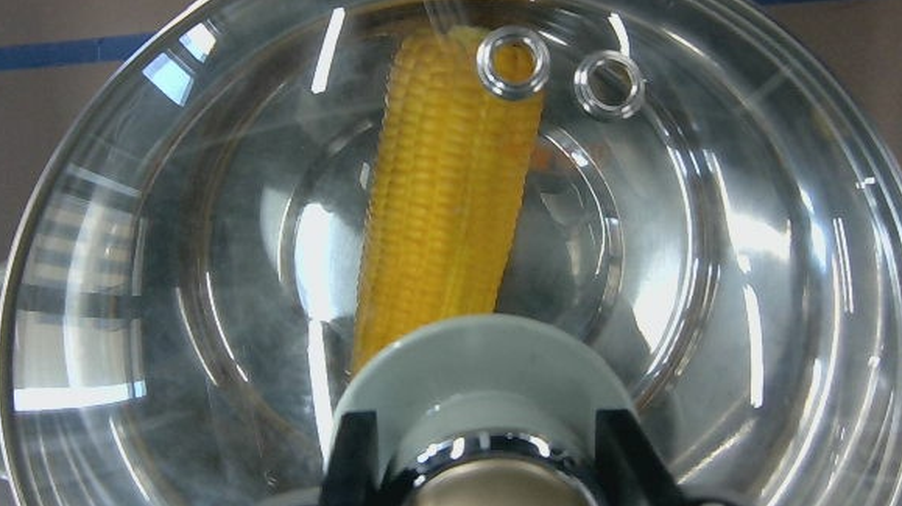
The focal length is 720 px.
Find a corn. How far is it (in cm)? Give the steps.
Pixel: (457, 144)
Edge pixels: (372, 192), (517, 215)
Apparent span = sqrt((517 - 372)^2 + (215 - 192)^2) = 147 px
True span ≈ 4.8 cm
Depth = focal length * true span / apparent span = 720 * 4.8 / 147 = 23.5 cm
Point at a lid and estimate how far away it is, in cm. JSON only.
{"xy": [717, 229], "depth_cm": 24.6}
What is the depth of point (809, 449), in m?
0.211
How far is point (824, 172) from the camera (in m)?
0.192
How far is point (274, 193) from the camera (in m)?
0.261
